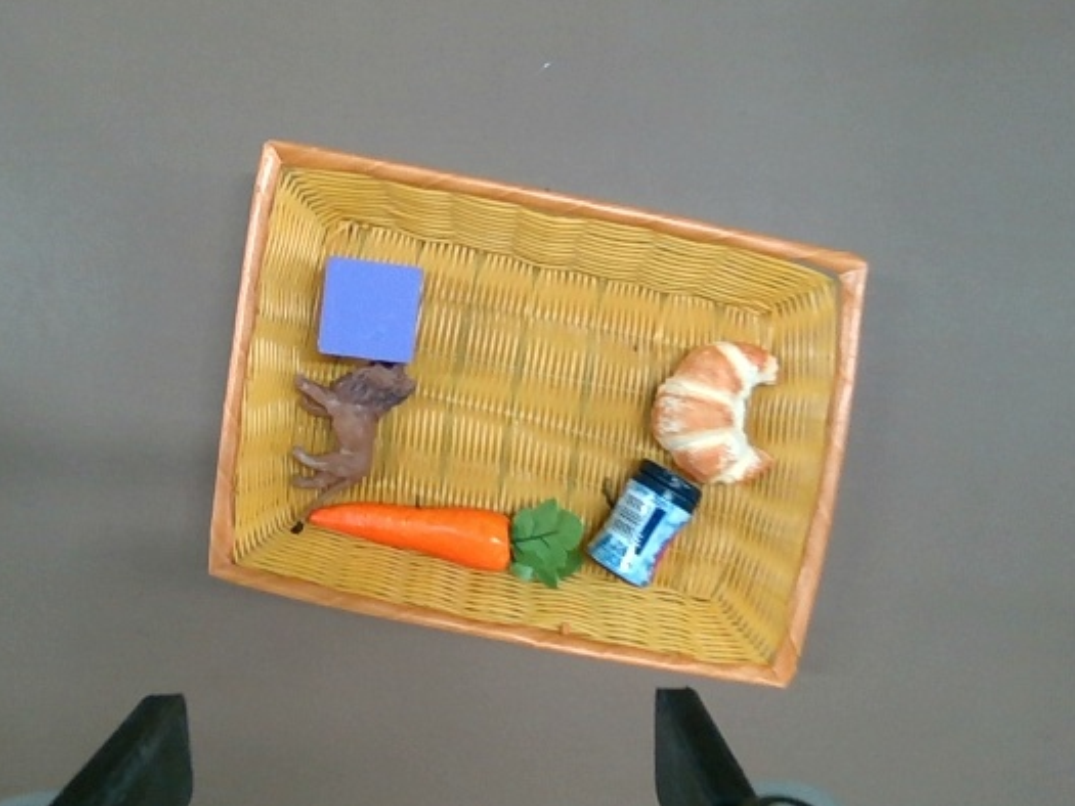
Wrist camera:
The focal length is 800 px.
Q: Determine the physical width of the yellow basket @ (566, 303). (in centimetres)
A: About 38.9 cm
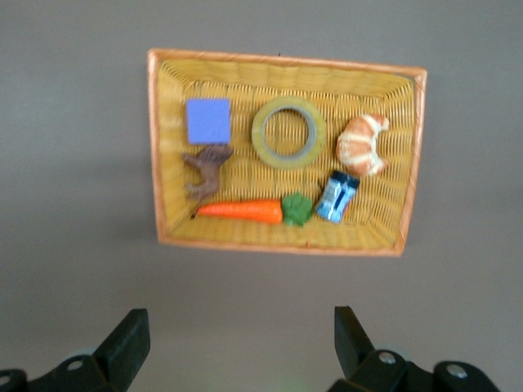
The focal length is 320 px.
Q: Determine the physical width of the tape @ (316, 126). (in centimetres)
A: About 11.3 cm
